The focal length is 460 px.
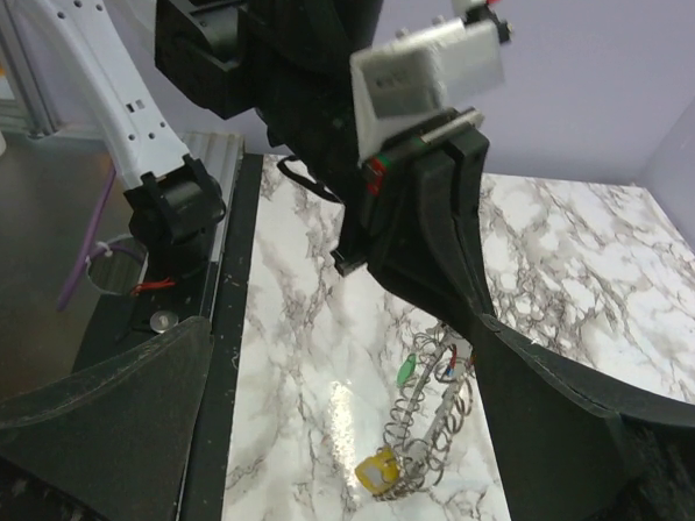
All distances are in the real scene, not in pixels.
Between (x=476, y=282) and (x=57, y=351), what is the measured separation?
0.439 meters

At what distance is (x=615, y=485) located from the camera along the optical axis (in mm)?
65

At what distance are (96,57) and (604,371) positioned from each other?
0.643 metres

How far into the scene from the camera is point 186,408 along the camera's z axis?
0.417 feet

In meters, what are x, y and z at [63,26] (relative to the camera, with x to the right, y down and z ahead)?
(-0.244, -0.202, 0.396)

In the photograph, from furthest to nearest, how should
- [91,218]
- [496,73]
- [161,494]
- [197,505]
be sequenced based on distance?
[91,218] > [197,505] > [496,73] > [161,494]

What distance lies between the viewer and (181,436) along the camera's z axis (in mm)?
123

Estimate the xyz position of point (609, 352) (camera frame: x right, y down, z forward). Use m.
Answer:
(0.333, 0.117, 0.568)

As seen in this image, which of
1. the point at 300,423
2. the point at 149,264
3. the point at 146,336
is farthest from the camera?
the point at 149,264

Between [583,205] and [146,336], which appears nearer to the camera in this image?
[146,336]

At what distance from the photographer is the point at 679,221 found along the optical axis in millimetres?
772

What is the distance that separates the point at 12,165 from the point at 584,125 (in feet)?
2.960

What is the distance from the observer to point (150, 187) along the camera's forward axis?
44.4cm

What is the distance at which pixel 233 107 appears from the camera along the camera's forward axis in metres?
0.288

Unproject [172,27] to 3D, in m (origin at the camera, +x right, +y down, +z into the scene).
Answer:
(-0.107, -0.143, 0.282)

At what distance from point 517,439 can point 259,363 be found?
1.374ft

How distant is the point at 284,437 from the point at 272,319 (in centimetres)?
14.2

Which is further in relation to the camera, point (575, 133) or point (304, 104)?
point (575, 133)

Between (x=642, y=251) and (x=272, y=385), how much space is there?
612 mm

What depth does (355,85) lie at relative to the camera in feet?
0.626

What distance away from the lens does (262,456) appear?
43.1cm

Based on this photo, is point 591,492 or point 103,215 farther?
point 103,215

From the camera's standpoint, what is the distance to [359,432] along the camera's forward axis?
1.503ft
